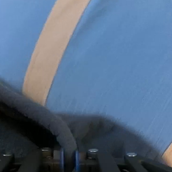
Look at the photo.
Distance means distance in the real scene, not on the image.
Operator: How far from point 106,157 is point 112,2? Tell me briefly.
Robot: It's about 173 mm.
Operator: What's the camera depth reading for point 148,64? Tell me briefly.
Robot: I'd say 185 mm.
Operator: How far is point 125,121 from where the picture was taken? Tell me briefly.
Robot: Maybe 197 mm.
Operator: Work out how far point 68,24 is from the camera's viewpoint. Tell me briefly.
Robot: 208 mm from the camera.
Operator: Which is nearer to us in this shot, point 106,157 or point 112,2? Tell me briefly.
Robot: It looks like point 106,157 is nearer.
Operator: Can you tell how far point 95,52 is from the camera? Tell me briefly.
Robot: Around 201 mm.
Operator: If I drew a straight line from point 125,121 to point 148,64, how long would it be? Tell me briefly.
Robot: About 70 mm, straight-line.
